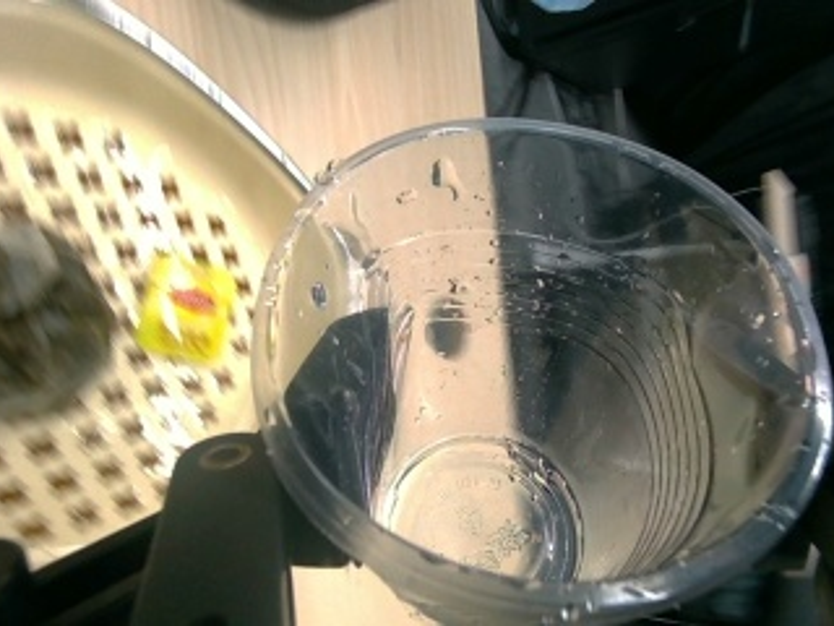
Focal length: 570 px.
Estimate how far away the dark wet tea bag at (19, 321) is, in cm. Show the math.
Real size ~ 5.0 cm
Opposite edges: (19, 225), (19, 421)
Size in pixels = 421 - 225 = 196 px
Distance = focal length * real size / size in pixels = 570 * 5.0 / 196 = 14.5 cm
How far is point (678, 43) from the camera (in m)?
1.652
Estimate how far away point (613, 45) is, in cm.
167.4
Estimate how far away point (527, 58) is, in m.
1.782
